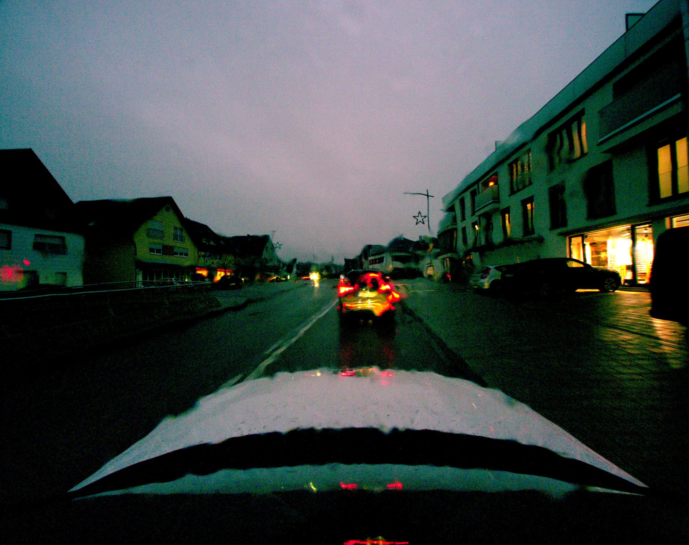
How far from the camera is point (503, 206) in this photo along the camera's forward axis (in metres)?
19.9

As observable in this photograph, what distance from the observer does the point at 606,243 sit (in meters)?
12.1

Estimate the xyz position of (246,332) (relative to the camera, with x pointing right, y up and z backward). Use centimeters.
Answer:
(-272, -160, -683)

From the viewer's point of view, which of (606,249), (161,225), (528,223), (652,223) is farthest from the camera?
(161,225)

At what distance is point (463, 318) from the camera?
7.66m

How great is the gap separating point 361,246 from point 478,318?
158 inches

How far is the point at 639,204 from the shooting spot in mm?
10351

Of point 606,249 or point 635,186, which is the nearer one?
point 635,186

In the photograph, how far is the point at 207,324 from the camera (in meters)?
7.98

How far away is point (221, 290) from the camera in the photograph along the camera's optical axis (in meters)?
23.8

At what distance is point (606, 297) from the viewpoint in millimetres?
8734

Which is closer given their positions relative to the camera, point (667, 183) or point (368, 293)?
point (368, 293)

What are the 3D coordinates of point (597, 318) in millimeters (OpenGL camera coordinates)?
(5971, -1131, -6214)

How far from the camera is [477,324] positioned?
679 cm

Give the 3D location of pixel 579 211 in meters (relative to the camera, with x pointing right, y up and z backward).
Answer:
(11.71, 2.95, -13.11)

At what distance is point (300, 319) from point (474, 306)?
6392 millimetres

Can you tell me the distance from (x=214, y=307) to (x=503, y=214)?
2081cm

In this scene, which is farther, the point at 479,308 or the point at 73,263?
the point at 73,263

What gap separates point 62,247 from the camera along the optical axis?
24130mm

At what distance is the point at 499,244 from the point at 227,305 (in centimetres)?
1720

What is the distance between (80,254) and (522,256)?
39329mm

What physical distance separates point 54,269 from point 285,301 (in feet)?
82.5

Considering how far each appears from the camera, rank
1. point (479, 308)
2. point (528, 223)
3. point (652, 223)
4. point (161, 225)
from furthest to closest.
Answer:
point (161, 225) → point (528, 223) → point (652, 223) → point (479, 308)
